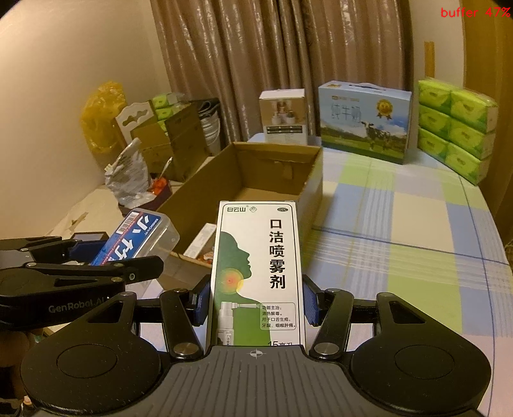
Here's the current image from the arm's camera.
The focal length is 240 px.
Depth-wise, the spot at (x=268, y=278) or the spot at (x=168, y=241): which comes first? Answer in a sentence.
The spot at (x=268, y=278) is closest.
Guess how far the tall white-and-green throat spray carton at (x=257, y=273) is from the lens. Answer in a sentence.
The tall white-and-green throat spray carton at (x=257, y=273) sits about 4.9 inches away.
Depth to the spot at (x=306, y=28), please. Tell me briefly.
About 43.4 inches from the camera.
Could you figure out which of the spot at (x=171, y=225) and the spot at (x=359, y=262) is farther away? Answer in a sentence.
The spot at (x=359, y=262) lies farther out.
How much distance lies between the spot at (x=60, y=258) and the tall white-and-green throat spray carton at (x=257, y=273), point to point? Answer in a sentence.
I'd say 6.4 inches.
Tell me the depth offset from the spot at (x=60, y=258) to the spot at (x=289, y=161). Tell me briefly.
By about 14.0 inches.
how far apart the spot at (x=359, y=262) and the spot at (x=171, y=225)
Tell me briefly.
Just about 13.0 inches.
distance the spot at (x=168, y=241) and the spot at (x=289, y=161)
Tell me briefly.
Somewhere around 14.8 inches.
